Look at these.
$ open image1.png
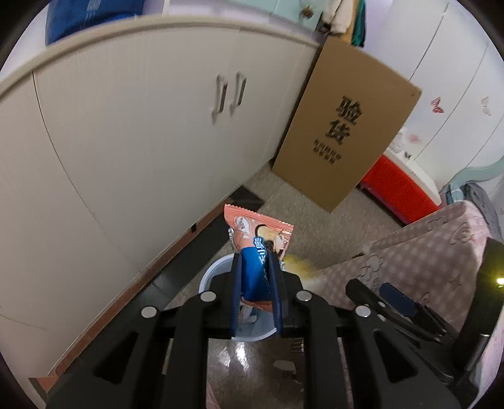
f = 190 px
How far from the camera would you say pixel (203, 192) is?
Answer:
64.3 cm
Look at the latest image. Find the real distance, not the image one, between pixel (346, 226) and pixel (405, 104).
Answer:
73.5 cm
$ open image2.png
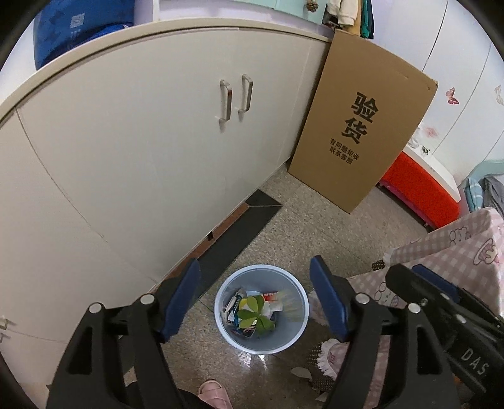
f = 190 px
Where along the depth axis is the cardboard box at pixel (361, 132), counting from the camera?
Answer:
66.1 cm
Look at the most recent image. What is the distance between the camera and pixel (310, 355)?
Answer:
56.9 cm
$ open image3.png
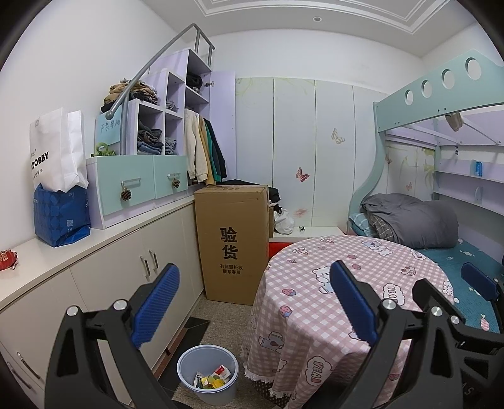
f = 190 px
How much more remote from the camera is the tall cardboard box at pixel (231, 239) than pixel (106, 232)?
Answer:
61.3 cm
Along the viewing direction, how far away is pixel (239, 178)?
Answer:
179.0 cm
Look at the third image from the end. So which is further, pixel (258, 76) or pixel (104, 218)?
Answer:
Pixel (258, 76)
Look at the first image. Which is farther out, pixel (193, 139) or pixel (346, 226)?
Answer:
Pixel (346, 226)
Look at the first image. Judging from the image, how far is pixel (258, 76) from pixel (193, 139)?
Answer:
25.0 cm
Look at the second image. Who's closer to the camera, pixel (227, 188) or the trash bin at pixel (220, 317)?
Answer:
The trash bin at pixel (220, 317)
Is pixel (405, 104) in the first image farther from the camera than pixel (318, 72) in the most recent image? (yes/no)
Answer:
No
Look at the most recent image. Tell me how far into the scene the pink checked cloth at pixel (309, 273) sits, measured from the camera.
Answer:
47.1 cm
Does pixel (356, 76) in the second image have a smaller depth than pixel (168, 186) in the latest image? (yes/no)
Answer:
Yes
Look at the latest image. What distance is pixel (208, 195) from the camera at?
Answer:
113.1 cm
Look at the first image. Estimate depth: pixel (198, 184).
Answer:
57.9 cm
